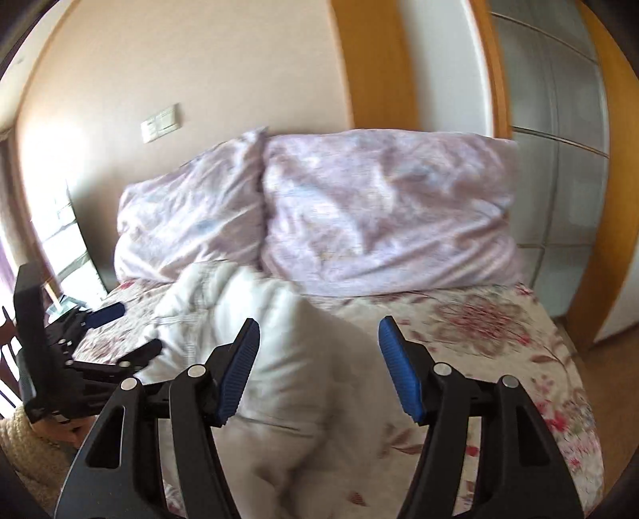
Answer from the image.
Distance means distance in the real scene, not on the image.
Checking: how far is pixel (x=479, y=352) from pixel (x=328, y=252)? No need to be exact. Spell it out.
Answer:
thirty-three centimetres
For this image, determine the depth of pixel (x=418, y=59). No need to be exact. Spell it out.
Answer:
thirty-nine centimetres
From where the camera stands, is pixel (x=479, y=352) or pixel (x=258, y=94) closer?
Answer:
pixel (x=479, y=352)
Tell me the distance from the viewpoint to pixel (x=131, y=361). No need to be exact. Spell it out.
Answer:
fourteen centimetres
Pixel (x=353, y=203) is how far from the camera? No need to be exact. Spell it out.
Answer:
forty-four centimetres
